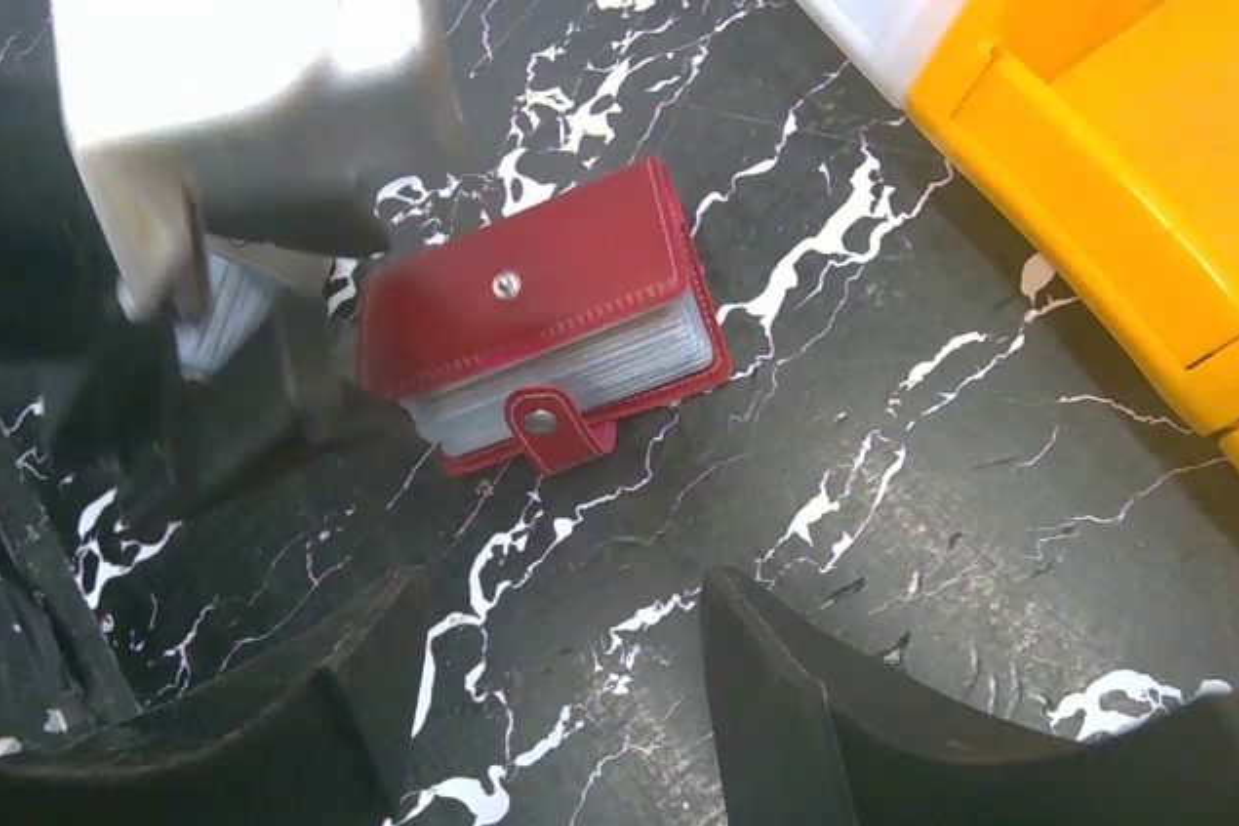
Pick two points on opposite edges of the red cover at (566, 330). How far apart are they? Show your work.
Physical size ≈ 9.4 cm
Endpoints: (401, 399), (702, 274)
Apparent size = √((702 - 401)² + (399 - 274)²) = 326 px
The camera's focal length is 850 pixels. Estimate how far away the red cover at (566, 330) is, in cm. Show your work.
Depth = focal length · physical size / apparent size = 850 · 9.4 / 326 = 24.5 cm
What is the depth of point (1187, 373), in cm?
19.9
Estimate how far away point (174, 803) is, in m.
0.060
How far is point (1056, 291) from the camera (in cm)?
24.4
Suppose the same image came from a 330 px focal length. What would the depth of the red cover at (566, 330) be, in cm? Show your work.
Depth = focal length · physical size / apparent size = 330 · 9.4 / 326 = 9.5 cm
